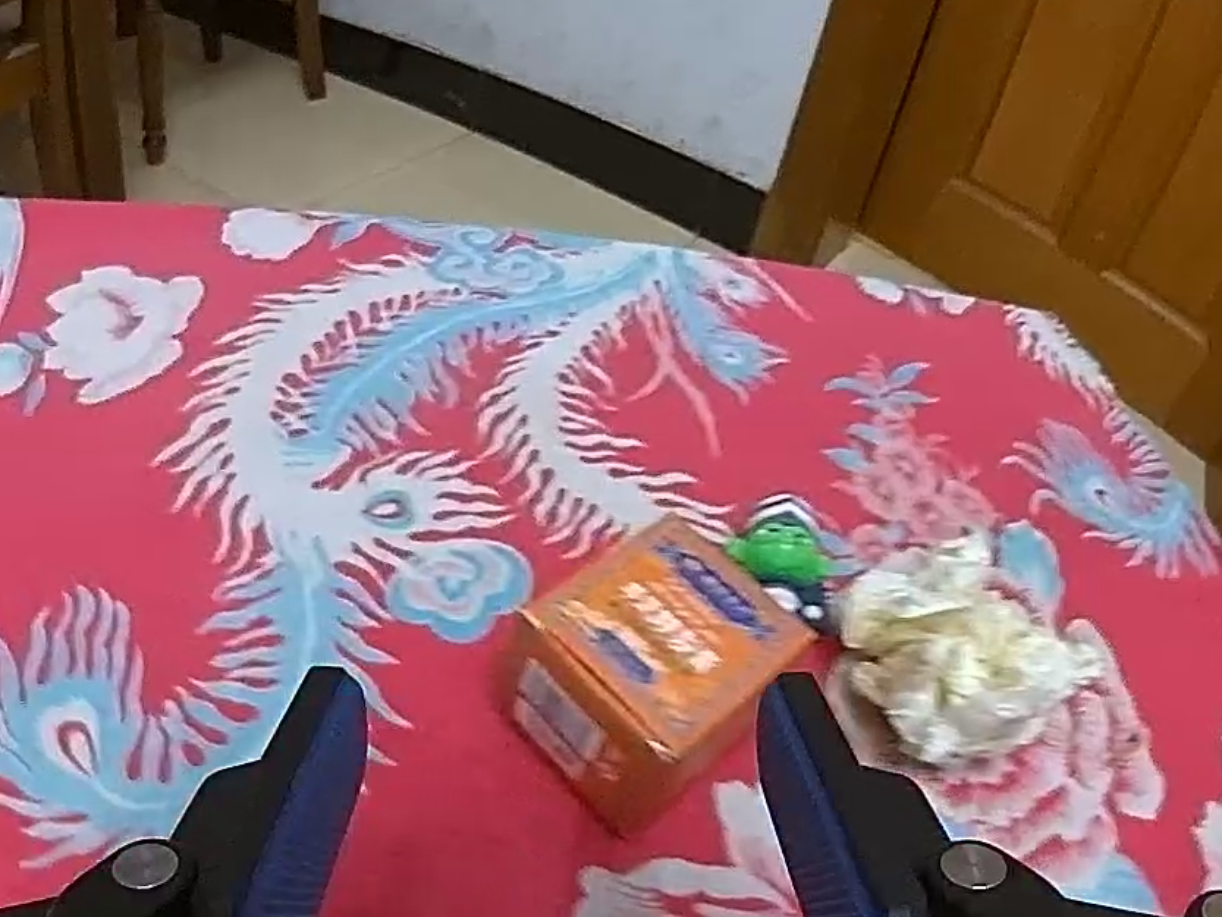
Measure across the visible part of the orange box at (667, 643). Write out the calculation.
Actual span: about 6.0 cm
Endpoints: (544, 754), (748, 572)
Span in the image = sqrt((748 - 544)^2 + (754 - 572)^2) = 273 px
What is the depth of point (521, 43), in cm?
148.6
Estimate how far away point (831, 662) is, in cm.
23.8
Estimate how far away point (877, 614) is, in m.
0.226
